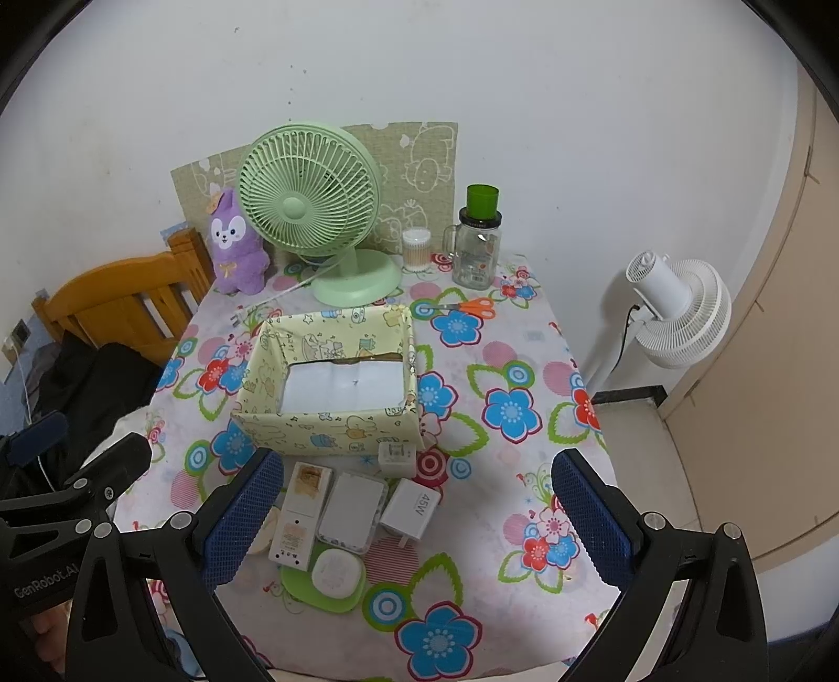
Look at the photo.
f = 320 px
1. In image pixel coordinates, with x growing rightward, does the white fan have a smaller x value than the small white plug cube at column 397, row 458?
no
2. In the camera image, the white fan is present on which side of the small white plug cube at column 397, row 458: left or right?
right
